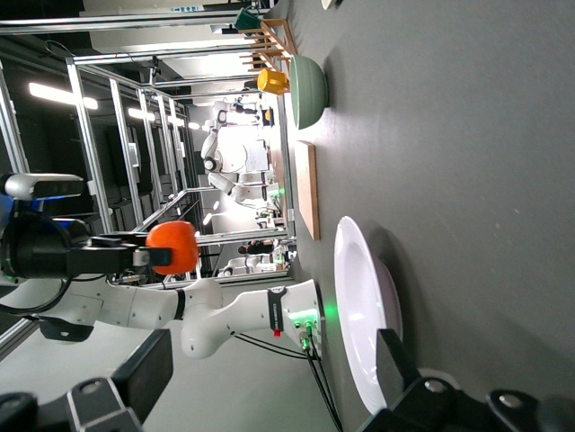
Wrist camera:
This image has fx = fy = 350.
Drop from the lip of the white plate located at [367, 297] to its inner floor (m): 0.030
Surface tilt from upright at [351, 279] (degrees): 53
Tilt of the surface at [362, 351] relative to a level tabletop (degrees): 33
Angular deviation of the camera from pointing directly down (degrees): 86
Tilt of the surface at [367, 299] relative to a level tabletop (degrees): 9
